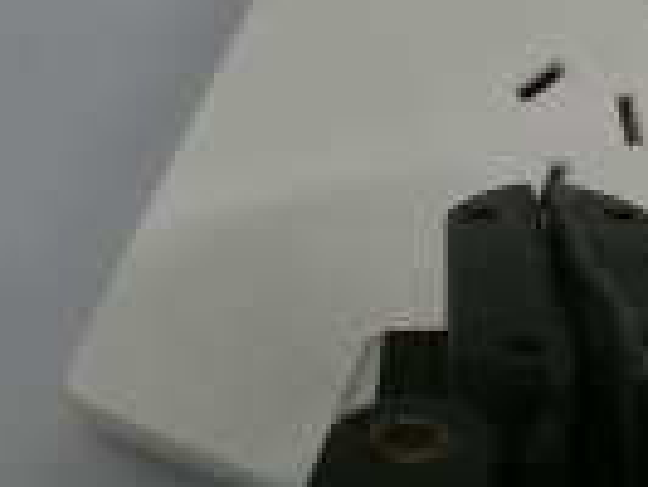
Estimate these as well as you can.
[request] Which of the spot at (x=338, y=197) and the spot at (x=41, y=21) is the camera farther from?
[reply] The spot at (x=41, y=21).
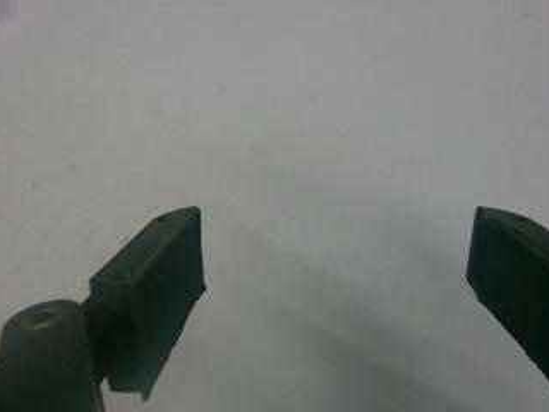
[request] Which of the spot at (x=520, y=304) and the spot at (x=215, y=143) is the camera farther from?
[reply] The spot at (x=215, y=143).
